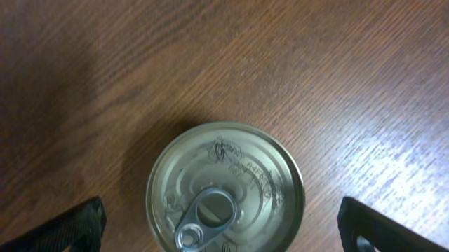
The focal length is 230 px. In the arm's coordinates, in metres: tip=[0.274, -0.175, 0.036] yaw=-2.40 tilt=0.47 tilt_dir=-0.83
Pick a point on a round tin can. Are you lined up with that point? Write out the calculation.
Round tin can: at (225, 157)
Where the gripper would land: (222, 198)
Error right in the picture ≈ 0.001 m
Error up in the picture ≈ 0.021 m
Picture right, in the arm's axes = (cos(yaw), sin(yaw)) = (cos(-2.40), sin(-2.40)) = (-0.737, -0.675)
Picture up, in the arm's axes = (-sin(yaw), cos(yaw)) = (0.675, -0.737)
Move = error right × picture right + error up × picture up = 0.001 × (-0.737, -0.675) + 0.021 × (0.675, -0.737) = (0.013, -0.016) m
Goal = tip + move = (0.274, -0.175) + (0.013, -0.016) = (0.287, -0.191) m
Distance to move = √(0.013² + (-0.016)²) = 0.021 m
Lined up (within 0.02 m)? 0.021 ≥ 0.02, so no
